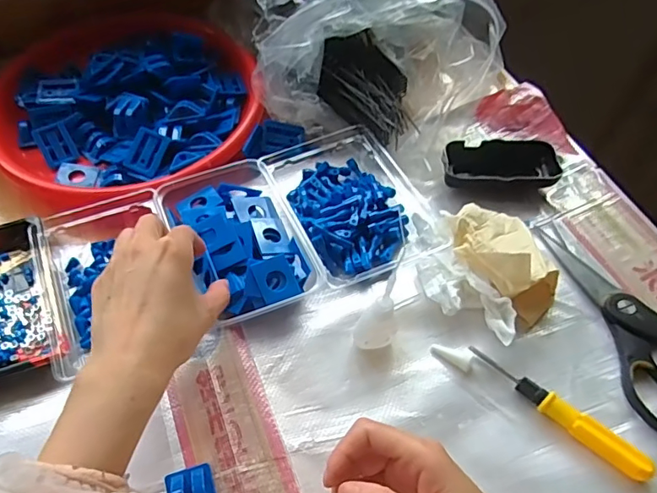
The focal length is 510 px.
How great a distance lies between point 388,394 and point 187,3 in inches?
21.10

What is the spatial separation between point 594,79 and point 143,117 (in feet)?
4.414

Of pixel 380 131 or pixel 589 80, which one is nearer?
pixel 380 131

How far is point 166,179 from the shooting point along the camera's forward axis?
1.616ft

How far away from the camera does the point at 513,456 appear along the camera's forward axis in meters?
0.379

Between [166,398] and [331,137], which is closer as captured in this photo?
[166,398]

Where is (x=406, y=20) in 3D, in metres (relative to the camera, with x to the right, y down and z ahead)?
(0.076, -0.227, 0.570)

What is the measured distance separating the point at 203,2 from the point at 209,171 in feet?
0.883

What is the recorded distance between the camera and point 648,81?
1.410 metres

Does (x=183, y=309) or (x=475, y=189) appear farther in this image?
(x=475, y=189)

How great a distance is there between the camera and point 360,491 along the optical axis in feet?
0.964

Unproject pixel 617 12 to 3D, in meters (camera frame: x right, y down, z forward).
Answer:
(0.673, -0.540, 1.367)

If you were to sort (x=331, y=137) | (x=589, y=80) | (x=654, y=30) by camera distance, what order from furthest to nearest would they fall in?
1. (x=589, y=80)
2. (x=654, y=30)
3. (x=331, y=137)

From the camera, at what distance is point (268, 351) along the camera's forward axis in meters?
0.422

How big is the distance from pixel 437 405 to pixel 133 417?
9.23 inches

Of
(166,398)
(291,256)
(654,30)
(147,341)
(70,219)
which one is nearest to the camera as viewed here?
(147,341)

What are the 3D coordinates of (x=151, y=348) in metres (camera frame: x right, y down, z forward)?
(-0.107, 0.062, 0.293)

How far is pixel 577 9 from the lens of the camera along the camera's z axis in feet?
4.686

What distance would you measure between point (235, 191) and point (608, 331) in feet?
1.148

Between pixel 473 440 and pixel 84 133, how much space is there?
49.4 cm

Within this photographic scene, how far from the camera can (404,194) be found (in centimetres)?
54.5

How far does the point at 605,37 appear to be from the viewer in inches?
56.11

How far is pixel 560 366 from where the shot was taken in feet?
1.400
